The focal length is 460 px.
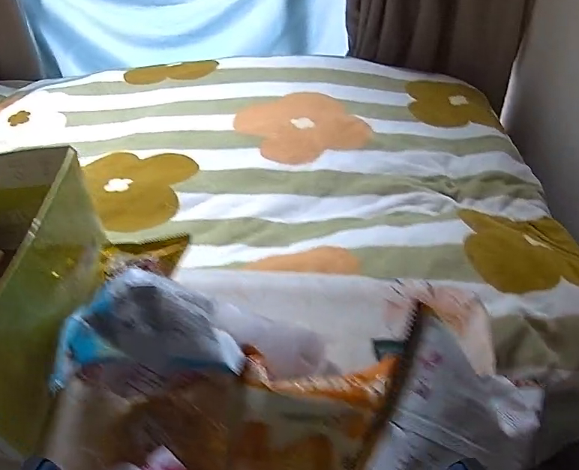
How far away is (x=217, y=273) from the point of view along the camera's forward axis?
1.404ft

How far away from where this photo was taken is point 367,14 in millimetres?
1236

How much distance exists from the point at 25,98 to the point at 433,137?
1.091 m

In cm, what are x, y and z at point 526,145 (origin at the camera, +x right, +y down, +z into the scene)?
(67.5, -28.7, 118.2)

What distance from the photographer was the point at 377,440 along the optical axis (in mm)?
230

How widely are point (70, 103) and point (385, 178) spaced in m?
0.832

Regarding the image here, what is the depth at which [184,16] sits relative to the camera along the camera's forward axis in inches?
55.63

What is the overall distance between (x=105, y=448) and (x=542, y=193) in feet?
2.884

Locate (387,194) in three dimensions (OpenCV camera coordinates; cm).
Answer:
(17.6, -7.7, 82.2)

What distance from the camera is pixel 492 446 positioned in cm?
21.1

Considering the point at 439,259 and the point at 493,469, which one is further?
the point at 439,259

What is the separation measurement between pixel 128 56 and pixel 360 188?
1.109 metres

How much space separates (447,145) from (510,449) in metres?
0.815

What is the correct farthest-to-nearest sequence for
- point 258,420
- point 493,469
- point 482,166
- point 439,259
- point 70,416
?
1. point 482,166
2. point 439,259
3. point 70,416
4. point 258,420
5. point 493,469

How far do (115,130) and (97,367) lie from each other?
0.862 metres

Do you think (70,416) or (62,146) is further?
(62,146)

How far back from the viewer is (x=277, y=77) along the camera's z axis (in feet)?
3.716

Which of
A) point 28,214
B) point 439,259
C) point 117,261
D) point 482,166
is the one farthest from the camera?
point 482,166

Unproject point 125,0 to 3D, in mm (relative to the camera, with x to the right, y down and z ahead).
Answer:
(-522, -833, 1361)

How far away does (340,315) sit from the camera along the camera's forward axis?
1.282 ft

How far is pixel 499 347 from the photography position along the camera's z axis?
0.529m

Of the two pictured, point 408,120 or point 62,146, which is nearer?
point 62,146

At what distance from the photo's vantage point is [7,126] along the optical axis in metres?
1.039
